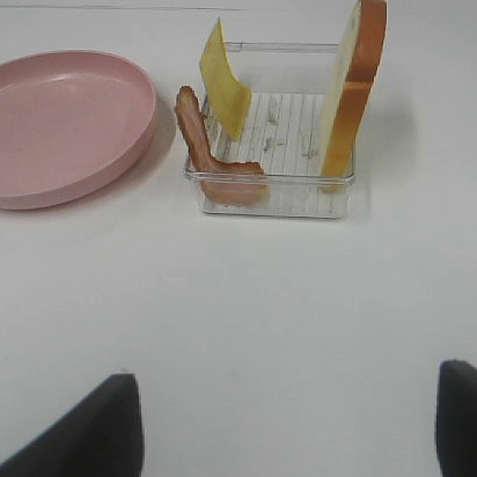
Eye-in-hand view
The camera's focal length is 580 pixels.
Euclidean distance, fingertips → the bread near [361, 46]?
About 33.6 centimetres straight-line.
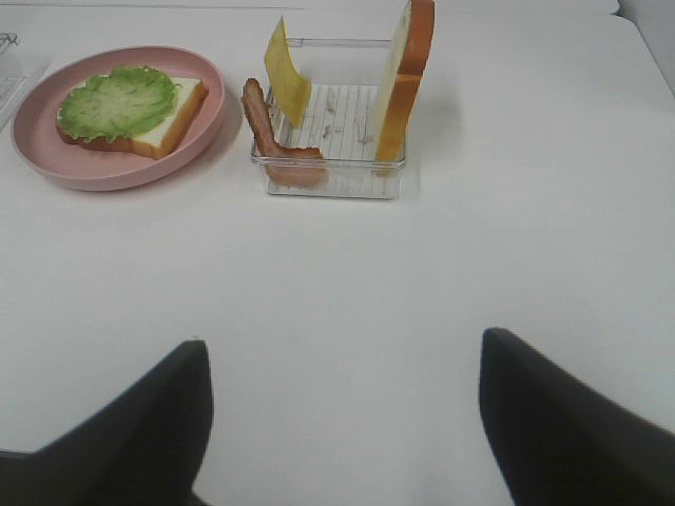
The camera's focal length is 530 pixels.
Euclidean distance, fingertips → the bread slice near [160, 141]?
About 42.7 centimetres straight-line.
